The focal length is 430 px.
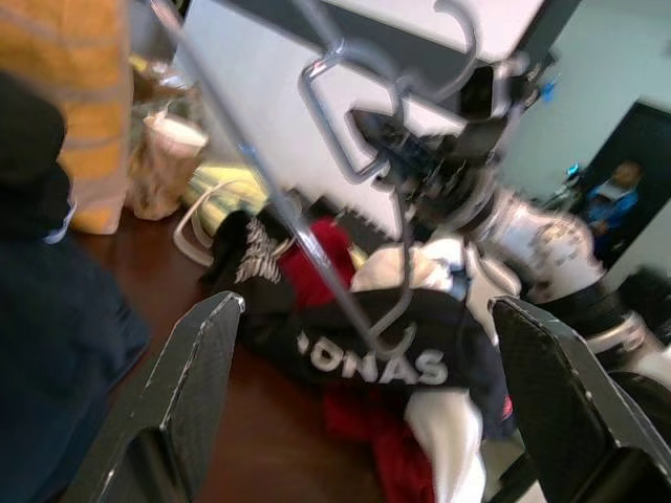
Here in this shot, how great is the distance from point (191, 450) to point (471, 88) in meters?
0.341

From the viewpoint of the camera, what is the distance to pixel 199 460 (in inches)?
3.05

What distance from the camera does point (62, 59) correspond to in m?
0.373

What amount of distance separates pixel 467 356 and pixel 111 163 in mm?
432

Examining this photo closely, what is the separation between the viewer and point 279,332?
465 millimetres

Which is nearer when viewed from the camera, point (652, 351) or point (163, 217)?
point (652, 351)

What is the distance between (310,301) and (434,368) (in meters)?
0.188

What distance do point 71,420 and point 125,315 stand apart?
0.504 feet

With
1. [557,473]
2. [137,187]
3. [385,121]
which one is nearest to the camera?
[557,473]

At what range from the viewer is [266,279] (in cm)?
49.8

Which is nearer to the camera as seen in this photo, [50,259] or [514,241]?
[50,259]

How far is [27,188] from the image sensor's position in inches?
9.50

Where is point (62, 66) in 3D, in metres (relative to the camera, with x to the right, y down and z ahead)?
(-0.246, -0.162, 0.376)

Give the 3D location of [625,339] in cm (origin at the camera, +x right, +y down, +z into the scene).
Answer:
(24.1, 7.6, 35.8)

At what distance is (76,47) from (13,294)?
10.20 inches

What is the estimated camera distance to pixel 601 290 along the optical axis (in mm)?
363

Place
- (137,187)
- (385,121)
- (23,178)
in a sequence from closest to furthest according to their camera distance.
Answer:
(23,178) → (385,121) → (137,187)

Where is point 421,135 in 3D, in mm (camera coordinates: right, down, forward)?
(67, -92, 344)

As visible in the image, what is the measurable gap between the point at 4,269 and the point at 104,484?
0.220m

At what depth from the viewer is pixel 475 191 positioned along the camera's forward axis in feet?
1.110

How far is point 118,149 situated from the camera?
1.551 feet

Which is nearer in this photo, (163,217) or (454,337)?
(454,337)

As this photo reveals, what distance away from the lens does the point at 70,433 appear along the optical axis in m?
0.246
